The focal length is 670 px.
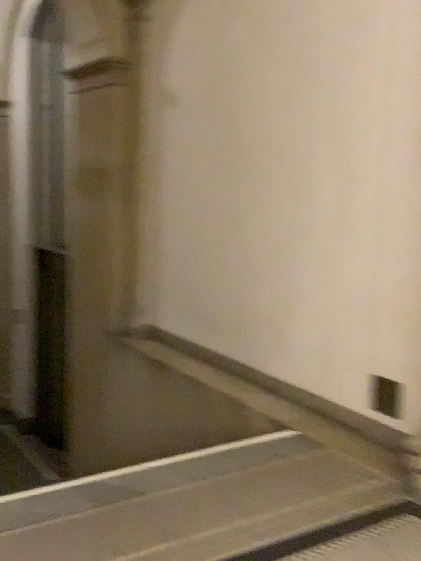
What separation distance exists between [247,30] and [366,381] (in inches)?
104

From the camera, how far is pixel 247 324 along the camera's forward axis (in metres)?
4.98

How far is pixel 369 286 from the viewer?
155 inches

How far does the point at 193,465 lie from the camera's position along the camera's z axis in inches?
138

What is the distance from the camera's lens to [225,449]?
370 cm

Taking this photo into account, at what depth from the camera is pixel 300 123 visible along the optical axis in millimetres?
4370

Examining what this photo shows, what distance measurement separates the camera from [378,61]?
12.4 ft

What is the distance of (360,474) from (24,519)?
1.66 metres

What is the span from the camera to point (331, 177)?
415 centimetres

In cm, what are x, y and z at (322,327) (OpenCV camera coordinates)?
(71, 30, 431)

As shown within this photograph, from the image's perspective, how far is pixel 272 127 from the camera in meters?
4.62

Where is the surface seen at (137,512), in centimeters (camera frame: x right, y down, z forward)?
(-32, 103, 301)

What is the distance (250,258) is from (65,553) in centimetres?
270

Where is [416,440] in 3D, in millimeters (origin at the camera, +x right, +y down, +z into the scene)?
(1057, 820, 3500)

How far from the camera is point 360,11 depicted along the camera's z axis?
12.7ft
